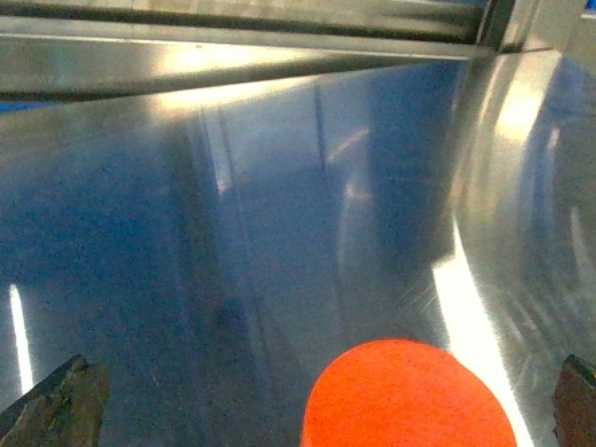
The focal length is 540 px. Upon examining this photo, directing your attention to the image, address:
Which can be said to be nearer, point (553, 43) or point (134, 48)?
point (134, 48)

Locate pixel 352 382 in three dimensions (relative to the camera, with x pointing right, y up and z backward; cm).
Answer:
(1.3, -3.8, -12.9)

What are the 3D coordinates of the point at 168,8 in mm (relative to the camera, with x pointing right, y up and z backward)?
(-101, 166, -423)

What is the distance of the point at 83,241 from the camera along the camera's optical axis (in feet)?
0.96

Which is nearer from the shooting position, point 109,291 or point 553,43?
point 109,291

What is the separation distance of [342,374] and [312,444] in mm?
20

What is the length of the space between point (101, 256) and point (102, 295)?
29 mm

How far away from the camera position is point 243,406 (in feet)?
0.72

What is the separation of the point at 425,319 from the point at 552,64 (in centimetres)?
35.0

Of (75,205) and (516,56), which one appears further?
(516,56)

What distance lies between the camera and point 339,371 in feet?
0.43

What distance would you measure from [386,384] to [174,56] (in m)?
0.35

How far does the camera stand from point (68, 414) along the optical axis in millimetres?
83

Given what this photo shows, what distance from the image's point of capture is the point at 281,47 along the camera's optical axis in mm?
448

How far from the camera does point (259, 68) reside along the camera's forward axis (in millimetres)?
446

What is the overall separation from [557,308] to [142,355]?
0.685 feet

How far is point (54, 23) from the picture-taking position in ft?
1.28

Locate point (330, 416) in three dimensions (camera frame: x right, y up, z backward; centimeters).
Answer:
(0.7, -4.5, -12.2)

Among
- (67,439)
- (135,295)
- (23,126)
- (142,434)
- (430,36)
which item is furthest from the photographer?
(430,36)

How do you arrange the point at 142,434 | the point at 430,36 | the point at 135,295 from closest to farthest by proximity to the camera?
the point at 142,434 < the point at 135,295 < the point at 430,36

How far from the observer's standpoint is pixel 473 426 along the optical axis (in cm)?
12.2

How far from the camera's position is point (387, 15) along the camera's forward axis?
487 millimetres
